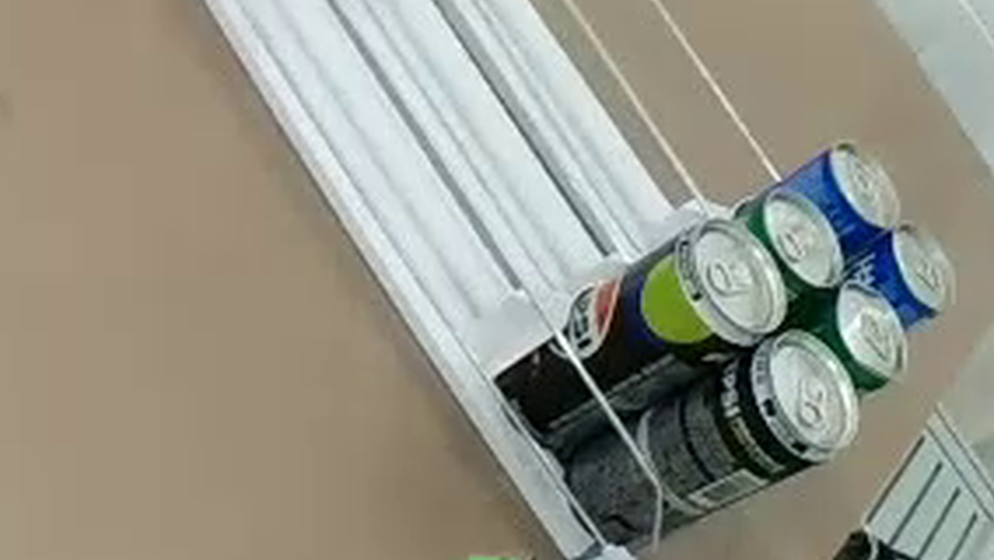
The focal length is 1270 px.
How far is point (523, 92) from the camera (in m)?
0.698
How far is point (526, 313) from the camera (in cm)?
57.6
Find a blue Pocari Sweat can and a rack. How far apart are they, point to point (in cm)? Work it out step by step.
Blue Pocari Sweat can: at (845, 180), depth ≈ 62.7 cm
Rack: at (488, 173), depth ≈ 64.9 cm
Gap across the image ≈ 18.1 cm
Depth gap = 64.9 − 62.7 = 2.2 cm
Distance = √(gap across the image² + depth gap²) = √(18.1² + 2.2²) = 18.2 cm
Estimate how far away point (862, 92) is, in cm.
103.4
